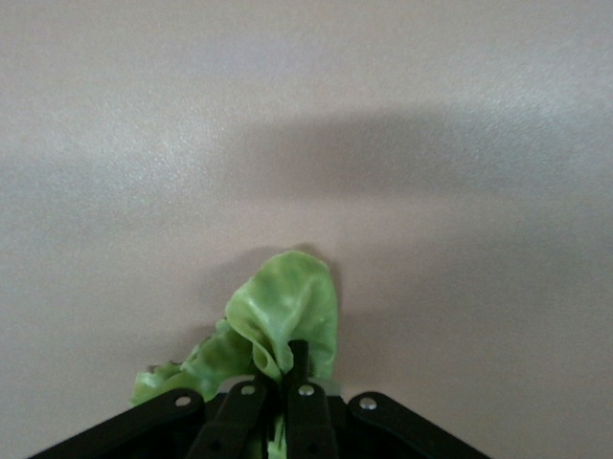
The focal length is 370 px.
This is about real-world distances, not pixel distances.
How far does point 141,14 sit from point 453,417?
0.699ft

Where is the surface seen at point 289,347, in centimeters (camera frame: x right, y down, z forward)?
(-0.8, 4.5, 14.5)

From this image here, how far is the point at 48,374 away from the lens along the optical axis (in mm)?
164

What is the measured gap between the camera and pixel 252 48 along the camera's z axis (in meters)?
0.138

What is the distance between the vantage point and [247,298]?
0.143m

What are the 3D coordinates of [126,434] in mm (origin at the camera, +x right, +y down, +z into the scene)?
(-48, 53, 97)

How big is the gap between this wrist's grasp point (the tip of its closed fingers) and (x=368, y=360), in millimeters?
37

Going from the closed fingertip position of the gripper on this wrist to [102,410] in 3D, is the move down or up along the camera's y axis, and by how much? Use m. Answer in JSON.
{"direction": "down", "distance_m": 0.019}

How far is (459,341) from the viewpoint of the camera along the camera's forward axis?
164 millimetres

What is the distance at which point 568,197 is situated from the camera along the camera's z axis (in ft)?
0.496

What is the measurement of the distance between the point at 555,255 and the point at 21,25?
0.227 meters

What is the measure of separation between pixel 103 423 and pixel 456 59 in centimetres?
16.8

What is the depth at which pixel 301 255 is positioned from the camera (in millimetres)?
148

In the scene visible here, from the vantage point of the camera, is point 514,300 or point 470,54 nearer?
point 470,54

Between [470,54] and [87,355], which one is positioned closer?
[470,54]

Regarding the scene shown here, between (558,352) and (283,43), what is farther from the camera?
(558,352)

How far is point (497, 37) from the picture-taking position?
13.8cm

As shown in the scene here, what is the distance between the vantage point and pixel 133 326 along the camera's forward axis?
16.0 cm

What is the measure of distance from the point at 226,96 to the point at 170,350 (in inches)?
4.33

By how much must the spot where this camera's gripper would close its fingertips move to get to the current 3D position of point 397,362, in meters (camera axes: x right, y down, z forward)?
(0.049, -0.004, 0.001)

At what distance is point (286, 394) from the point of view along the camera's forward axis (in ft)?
0.408

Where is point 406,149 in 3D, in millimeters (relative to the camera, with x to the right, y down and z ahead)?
(38, -33, 146)

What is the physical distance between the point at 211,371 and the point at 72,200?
89mm

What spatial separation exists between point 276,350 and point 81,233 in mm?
93

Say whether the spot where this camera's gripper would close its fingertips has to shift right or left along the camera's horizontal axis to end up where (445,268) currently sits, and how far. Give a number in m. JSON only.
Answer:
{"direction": "right", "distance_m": 0.068}
